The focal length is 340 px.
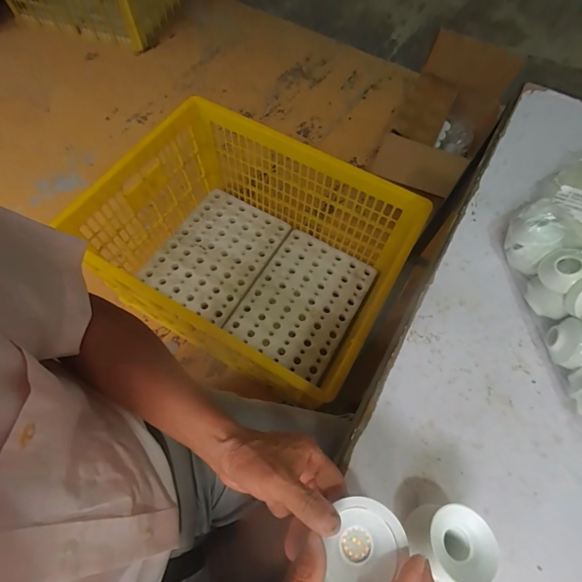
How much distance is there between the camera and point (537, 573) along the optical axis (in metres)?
0.337

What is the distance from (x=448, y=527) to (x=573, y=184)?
456mm

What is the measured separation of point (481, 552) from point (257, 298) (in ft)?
3.308

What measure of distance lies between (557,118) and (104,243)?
1150 millimetres

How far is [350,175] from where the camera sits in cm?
102.9

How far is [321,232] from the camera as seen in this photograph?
1.342 m

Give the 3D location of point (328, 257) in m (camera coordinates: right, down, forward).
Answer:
(0.145, -0.129, 1.312)

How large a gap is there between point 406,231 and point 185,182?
85.8 cm

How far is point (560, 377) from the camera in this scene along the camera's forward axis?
1.378 feet

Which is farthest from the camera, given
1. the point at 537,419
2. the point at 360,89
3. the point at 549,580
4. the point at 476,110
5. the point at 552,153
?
the point at 360,89

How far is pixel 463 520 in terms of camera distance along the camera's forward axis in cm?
29.3

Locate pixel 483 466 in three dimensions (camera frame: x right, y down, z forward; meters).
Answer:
(0.212, 0.193, 0.376)

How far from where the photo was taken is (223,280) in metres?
1.259

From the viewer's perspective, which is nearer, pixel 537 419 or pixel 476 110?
pixel 537 419

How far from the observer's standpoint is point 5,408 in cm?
20.3

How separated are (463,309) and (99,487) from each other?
44.7 centimetres

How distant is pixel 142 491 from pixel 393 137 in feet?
4.640

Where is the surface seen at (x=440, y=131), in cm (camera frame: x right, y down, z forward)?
(59.4, -63.4, 135.7)

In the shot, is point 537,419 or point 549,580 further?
point 537,419

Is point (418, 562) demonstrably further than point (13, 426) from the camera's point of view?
Yes

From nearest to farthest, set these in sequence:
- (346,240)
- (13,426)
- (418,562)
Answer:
1. (13,426)
2. (418,562)
3. (346,240)

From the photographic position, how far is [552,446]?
0.386 m

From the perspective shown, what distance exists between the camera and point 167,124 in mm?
1068
